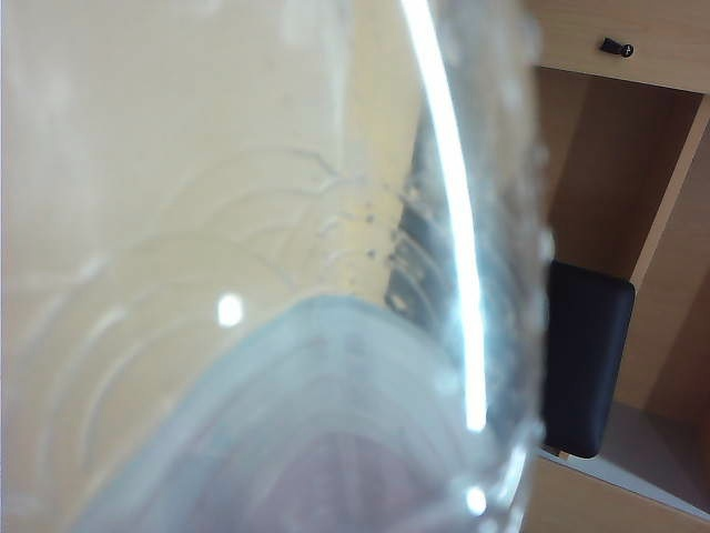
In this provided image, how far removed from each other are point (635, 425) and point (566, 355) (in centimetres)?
86.9

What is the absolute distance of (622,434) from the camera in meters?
1.694

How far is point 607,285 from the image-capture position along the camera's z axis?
3.695 feet

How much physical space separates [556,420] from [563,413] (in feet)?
0.067

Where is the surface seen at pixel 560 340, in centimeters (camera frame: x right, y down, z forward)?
(44.1, 16.7, 112.1)

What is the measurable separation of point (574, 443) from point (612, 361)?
195 millimetres

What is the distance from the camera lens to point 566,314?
44.59 inches

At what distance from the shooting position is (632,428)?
1.727 metres

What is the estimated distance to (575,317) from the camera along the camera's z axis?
1.128 m

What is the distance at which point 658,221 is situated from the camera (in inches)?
43.94

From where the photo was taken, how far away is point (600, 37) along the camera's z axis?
1.100 meters

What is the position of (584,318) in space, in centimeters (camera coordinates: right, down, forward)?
(49.4, 11.8, 112.4)

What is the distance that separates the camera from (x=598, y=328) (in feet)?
3.654

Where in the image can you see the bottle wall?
(279, 279)

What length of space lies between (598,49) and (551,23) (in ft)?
0.382
